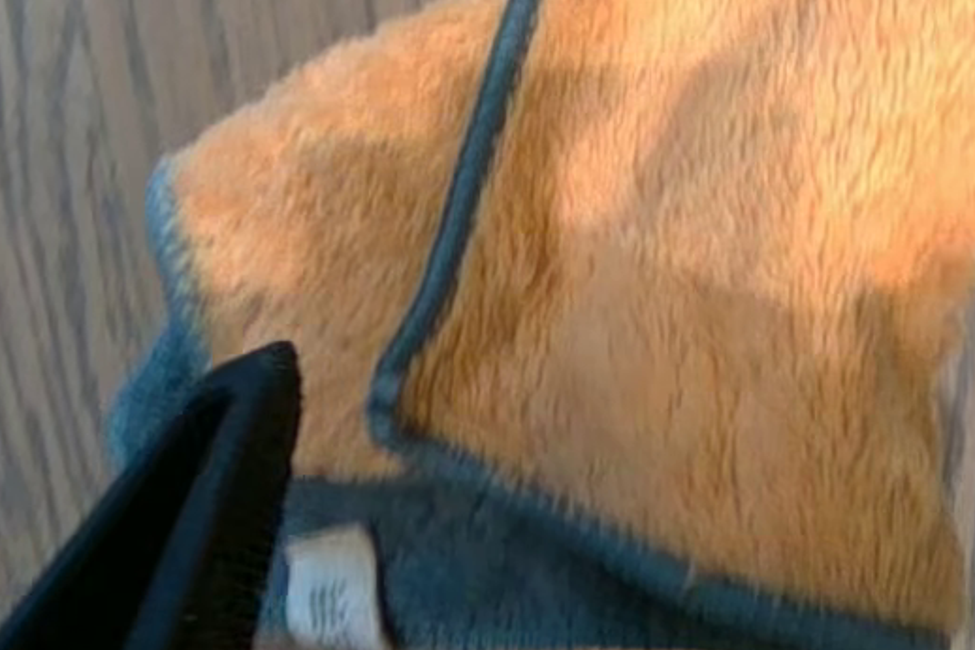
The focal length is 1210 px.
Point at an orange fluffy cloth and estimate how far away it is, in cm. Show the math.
Pixel: (603, 215)
Edges: (272, 89), (974, 277)
Size in pixels = sqrt((974 - 272)^2 + (277 - 89)^2) = 727 px
Real size ≈ 10.6 cm
Depth = focal length * real size / size in pixels = 1210 * 10.6 / 727 = 17.6 cm
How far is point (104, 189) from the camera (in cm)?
19.8
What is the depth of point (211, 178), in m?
0.179
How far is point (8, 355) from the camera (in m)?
0.208
